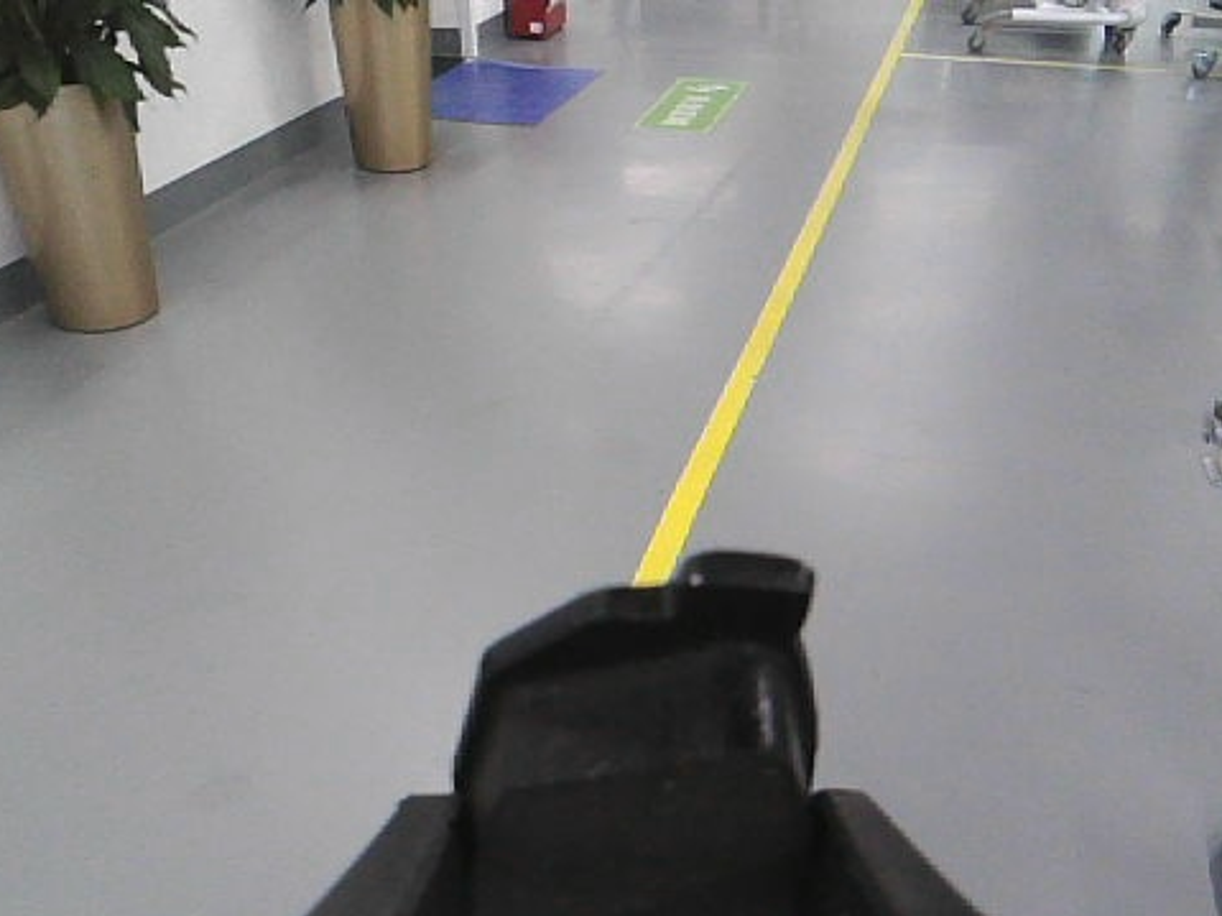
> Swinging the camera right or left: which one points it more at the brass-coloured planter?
Left
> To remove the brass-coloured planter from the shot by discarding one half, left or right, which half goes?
Left
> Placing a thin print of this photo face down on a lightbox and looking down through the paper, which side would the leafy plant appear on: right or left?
Right
